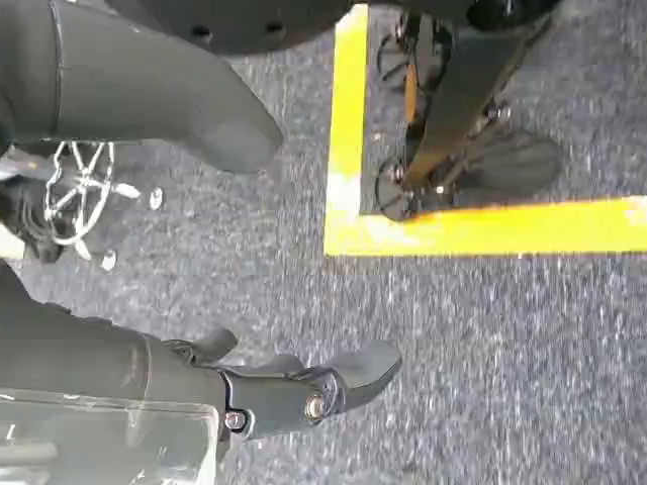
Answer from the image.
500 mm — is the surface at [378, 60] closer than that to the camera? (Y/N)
N
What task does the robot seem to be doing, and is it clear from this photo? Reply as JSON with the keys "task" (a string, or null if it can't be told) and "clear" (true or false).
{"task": null, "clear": false}
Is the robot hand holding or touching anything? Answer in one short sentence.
No, the robot hand is open and doesn't appear to be holding anything.
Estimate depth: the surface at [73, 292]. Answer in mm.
1052 mm
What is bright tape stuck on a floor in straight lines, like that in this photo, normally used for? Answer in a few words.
Marking out an area
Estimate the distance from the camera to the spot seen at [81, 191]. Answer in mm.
1089 mm
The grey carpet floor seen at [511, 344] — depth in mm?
594 mm
